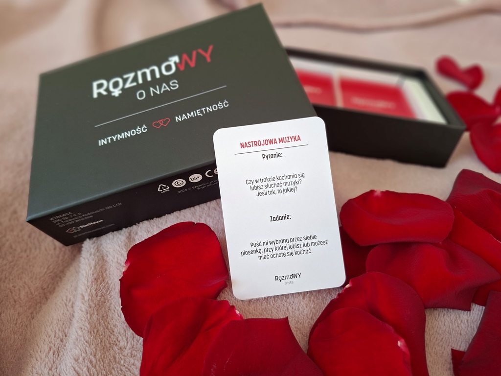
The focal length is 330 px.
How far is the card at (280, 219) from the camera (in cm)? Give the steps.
Edges: (266, 122), (289, 294)
Real size ~ 9.1 cm
Size in pixels = sqrt((289 - 266)**2 + (294 - 122)**2) = 174 px
Distance from the camera = focal length * real size / size in pixels = 330 * 9.1 / 174 = 17.3 cm
